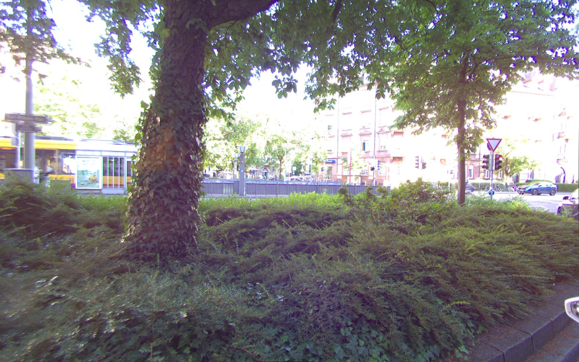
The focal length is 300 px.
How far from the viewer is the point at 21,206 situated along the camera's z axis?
4.82m

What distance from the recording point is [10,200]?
4806 mm

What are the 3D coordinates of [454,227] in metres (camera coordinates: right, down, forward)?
(2.49, 0.66, 4.54)

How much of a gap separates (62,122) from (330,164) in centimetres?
3751

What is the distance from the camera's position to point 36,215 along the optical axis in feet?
15.2

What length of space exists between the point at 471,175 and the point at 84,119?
56.0m

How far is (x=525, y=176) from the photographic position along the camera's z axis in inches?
1984

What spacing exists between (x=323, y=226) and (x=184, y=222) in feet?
6.73

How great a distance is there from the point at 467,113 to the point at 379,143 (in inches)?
1473

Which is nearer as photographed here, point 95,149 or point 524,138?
point 95,149

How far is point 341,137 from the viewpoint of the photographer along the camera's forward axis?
1996 inches

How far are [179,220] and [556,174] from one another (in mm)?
68231

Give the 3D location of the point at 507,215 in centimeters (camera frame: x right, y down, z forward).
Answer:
(417, 61, 574)

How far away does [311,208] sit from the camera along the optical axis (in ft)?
18.7

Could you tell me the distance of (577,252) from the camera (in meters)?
4.68

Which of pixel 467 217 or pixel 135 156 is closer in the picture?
pixel 135 156

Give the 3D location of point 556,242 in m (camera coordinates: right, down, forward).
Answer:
(4.18, 0.91, 4.70)

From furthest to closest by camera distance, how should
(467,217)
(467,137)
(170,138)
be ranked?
1. (467,137)
2. (467,217)
3. (170,138)

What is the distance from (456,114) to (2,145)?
2487 cm

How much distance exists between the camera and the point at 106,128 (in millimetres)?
33371

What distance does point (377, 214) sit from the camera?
5364 millimetres

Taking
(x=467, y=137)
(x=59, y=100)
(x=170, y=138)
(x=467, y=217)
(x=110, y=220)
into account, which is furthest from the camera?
(x=59, y=100)
